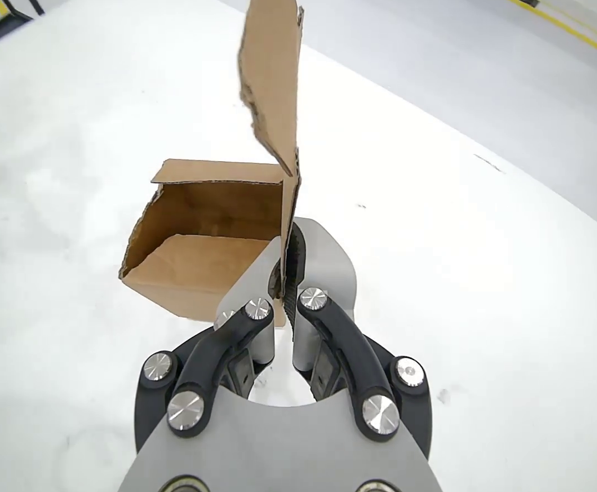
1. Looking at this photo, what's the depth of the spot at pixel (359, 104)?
The spot at pixel (359, 104) sits about 0.288 m away.
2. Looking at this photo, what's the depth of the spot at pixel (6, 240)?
The spot at pixel (6, 240) sits about 0.223 m away.
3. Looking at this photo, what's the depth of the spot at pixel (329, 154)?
The spot at pixel (329, 154) sits about 0.264 m away.
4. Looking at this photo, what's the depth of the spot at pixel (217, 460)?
The spot at pixel (217, 460) sits about 0.054 m away.
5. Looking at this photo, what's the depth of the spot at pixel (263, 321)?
The spot at pixel (263, 321) sits about 0.082 m away.
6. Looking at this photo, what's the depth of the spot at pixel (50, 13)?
The spot at pixel (50, 13) sits about 0.347 m away.
